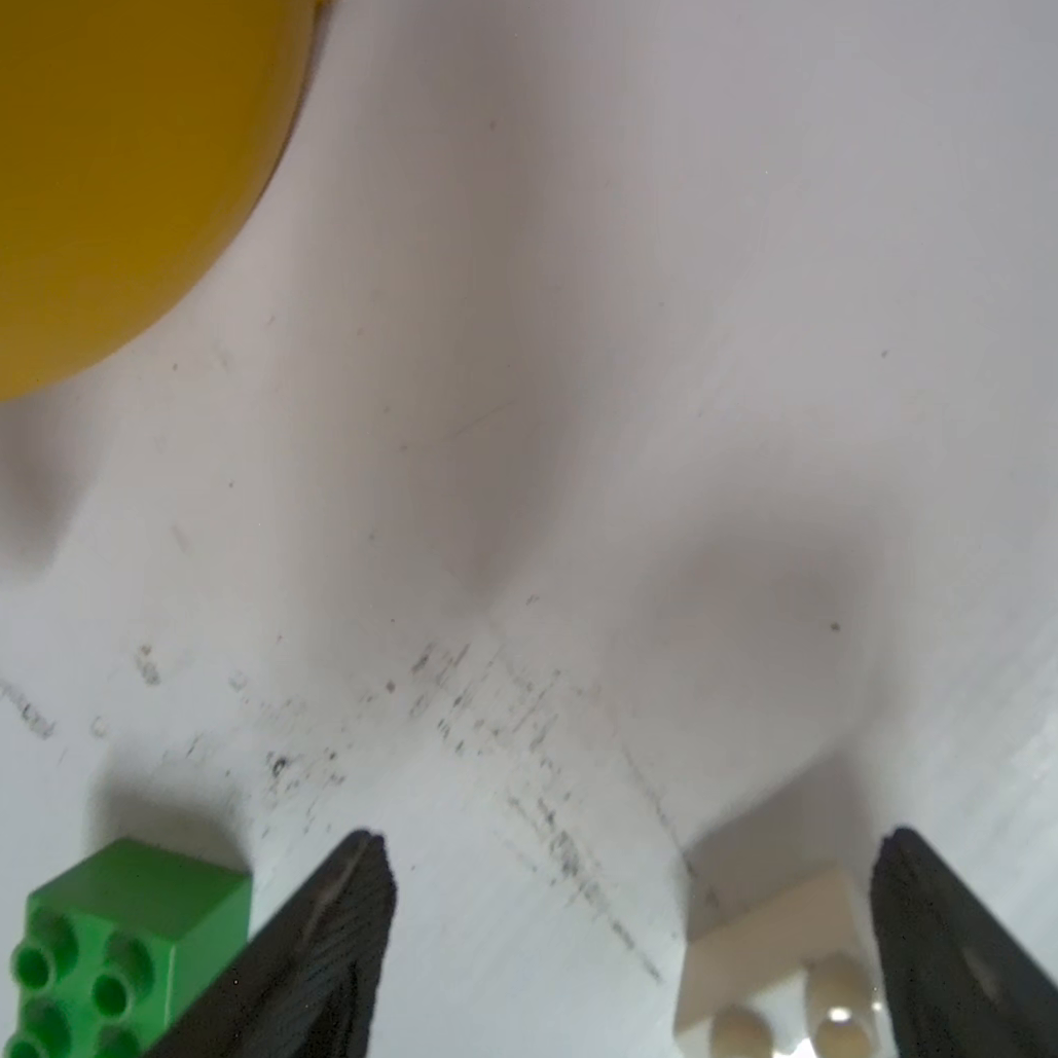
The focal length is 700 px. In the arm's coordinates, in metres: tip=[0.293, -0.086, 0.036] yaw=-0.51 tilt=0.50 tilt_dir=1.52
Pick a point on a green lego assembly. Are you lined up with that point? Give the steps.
Green lego assembly: pixel (140, 922)
Going straight down, the gripper lands at: (672, 780)
Error right in the image ~ -0.092 m
Error up in the image ~ -0.025 m
Image right, in the arm's axes = (cos(yaw), sin(yaw)) = (cos(-0.51), sin(-0.51)) = (0.873, -0.488)
Image up, in the arm's axes = (-sin(yaw), cos(yaw)) = (0.488, 0.873)
Move = error right * image right + error up * image up = -0.092 * (0.873, -0.488) + (-0.025) * (0.488, 0.873) = (-0.093, 0.023) m
New position = tip + move = (0.293, -0.086) + (-0.093, 0.023) = (0.200, -0.063) m
Length of the move = sqrt((-0.093)**2 + 0.023**2) = 0.096 m
Lined up (within 0.02 m)? 0.096 >= 0.02, so no
